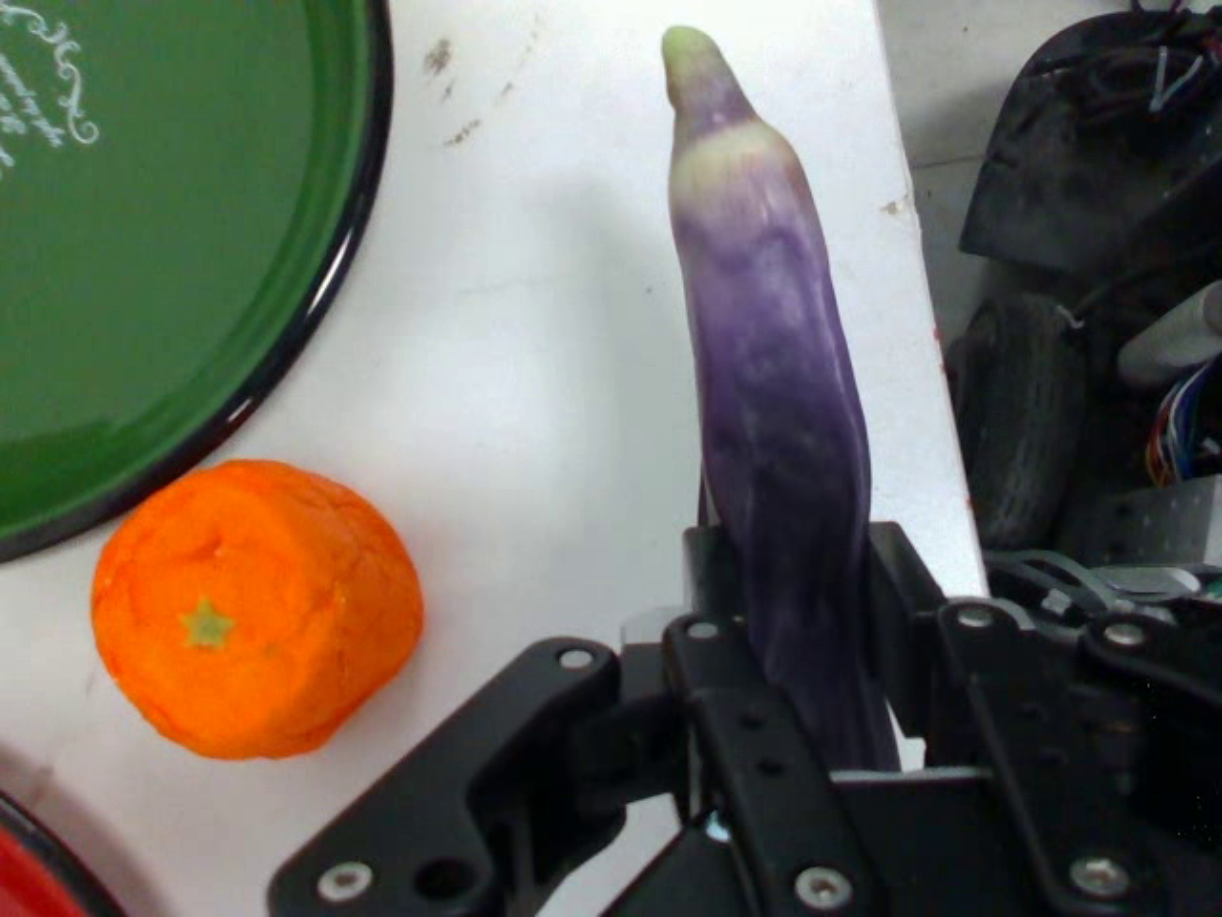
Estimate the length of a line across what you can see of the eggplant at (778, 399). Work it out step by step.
True span ≈ 2.6 cm
Edge pixels: (700, 409), (855, 391)
Apparent span = √((855 - 700)² + (409 - 391)²) = 156 px
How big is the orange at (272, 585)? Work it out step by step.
True span ≈ 6.6 cm
Edge pixels: (140, 710), (365, 498)
Apparent span = √((365 - 140)² + (710 - 498)²) = 309 px
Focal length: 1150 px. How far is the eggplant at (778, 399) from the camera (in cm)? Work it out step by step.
Distance from the camera = focal length × true span / apparent span = 1150 × 2.6 / 156 = 19.2 cm
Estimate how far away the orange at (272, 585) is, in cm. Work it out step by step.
Distance from the camera = focal length × true span / apparent span = 1150 × 6.6 / 309 = 24.6 cm
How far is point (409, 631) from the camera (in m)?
0.261
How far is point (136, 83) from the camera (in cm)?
28.8
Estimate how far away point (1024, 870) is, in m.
0.098
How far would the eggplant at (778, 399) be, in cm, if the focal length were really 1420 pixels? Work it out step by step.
Distance from the camera = focal length × true span / apparent span = 1420 × 2.6 / 156 = 23.7 cm
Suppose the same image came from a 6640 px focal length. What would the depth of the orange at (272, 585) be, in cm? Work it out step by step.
Distance from the camera = focal length × true span / apparent span = 6640 × 6.6 / 309 = 141.8 cm
